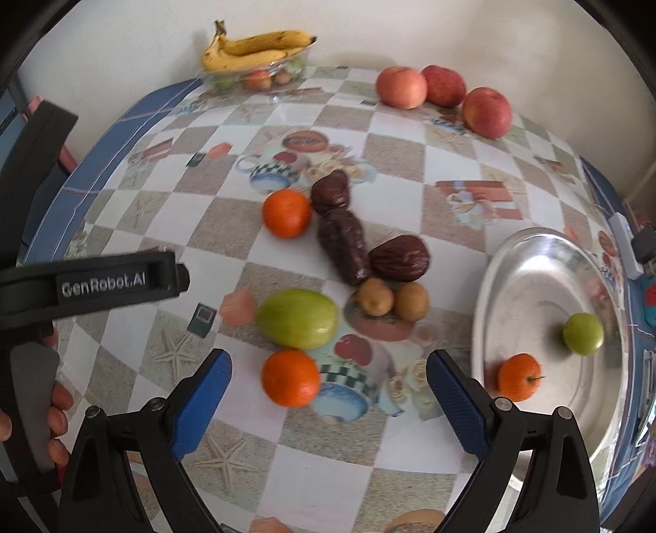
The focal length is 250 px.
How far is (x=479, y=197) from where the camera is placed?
8.31 inches

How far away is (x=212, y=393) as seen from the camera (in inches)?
3.46

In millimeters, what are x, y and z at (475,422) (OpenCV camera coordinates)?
(49, 46, 63)

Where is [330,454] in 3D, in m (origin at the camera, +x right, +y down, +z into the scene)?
(0.002, 0.114, 0.138)

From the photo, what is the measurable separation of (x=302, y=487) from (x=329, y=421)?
5.4 centimetres

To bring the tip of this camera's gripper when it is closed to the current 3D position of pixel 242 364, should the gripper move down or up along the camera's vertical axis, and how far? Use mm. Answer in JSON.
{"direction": "down", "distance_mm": 21}

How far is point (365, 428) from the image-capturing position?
0.474 feet

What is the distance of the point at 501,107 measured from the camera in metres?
0.21

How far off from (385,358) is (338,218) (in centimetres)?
9.9

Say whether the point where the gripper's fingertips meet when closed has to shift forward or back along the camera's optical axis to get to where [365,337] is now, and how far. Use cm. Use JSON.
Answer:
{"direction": "forward", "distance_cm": 4.0}

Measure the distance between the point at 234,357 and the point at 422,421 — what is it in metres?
0.14

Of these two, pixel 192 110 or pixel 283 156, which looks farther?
pixel 192 110

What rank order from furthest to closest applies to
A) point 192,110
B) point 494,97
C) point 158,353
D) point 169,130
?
point 192,110, point 169,130, point 494,97, point 158,353

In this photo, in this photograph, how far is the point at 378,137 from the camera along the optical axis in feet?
0.80

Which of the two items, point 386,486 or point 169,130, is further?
point 169,130

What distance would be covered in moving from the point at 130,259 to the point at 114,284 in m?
0.01

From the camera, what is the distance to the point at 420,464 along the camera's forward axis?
13.1 centimetres

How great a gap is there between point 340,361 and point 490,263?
0.418 feet

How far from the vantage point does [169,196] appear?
231 millimetres

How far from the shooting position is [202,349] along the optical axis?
167 mm

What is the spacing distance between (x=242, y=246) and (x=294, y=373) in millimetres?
117

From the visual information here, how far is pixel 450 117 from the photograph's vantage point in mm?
281

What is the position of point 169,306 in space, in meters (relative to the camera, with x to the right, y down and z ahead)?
(-0.132, 0.021, 0.181)

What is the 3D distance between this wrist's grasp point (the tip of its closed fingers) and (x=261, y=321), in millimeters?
48

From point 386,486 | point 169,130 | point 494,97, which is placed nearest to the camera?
point 386,486

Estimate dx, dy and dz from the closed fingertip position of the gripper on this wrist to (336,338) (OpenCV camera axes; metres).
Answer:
(0.006, 0.002, 0.040)

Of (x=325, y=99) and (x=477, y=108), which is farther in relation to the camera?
(x=325, y=99)
